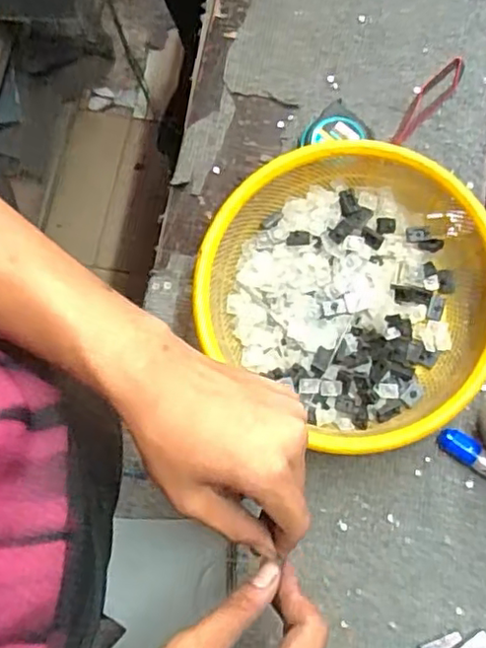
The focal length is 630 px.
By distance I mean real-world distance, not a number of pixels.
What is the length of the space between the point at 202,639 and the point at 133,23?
5.411ft

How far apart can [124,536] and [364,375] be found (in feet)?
0.739

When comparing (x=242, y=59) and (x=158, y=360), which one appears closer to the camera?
(x=158, y=360)

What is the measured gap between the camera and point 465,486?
49.7cm

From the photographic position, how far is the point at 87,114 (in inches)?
65.81

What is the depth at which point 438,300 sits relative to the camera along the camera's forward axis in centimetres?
50.8

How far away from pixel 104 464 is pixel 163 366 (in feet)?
0.638

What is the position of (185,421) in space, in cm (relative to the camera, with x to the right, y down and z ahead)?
(-3.0, 5.5, 35.7)

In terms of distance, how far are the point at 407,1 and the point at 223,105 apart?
20.4 cm

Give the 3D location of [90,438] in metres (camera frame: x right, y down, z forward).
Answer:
(-0.120, 0.093, 0.528)

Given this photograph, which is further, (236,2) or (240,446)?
(236,2)

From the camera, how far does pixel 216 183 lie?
589 millimetres

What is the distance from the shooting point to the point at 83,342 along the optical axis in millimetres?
369

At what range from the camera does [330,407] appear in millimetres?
493

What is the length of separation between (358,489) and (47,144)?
1.234m

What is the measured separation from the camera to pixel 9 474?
34.3 cm

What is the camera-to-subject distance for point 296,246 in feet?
1.706

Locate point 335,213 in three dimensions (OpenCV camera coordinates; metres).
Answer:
(0.078, -0.090, 0.516)

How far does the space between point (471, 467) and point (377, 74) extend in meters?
0.366

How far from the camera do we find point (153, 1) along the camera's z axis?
1.611 metres

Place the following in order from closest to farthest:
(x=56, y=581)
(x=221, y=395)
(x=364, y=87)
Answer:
(x=56, y=581) → (x=221, y=395) → (x=364, y=87)

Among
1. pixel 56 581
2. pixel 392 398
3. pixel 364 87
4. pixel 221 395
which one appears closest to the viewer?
pixel 56 581

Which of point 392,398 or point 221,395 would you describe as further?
point 392,398
